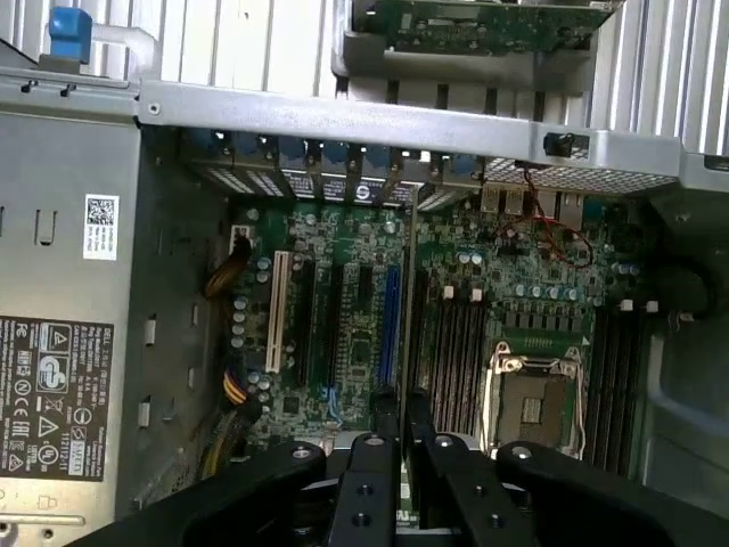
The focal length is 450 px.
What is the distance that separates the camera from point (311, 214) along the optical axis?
1.070 ft

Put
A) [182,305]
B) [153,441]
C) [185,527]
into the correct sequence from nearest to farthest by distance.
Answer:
[185,527] → [153,441] → [182,305]

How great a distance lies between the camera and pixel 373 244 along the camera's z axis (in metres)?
0.331

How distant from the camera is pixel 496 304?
338 mm

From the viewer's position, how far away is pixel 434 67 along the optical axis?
1.117 ft

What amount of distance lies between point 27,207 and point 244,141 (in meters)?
0.089

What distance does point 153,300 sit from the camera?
20.3 cm

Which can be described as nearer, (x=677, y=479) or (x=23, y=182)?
(x=23, y=182)

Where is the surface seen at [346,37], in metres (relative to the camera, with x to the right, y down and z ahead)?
(-0.012, -0.168, 0.309)

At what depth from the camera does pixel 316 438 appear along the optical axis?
0.331 m

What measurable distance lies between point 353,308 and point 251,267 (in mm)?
80

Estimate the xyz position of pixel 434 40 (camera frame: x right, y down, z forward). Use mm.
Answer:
(50, -166, 311)

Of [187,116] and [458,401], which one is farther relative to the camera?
[458,401]

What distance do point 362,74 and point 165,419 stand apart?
0.274 m

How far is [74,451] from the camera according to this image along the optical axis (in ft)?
0.589

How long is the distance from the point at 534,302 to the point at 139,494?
0.921 ft

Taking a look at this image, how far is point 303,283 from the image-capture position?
0.326 metres
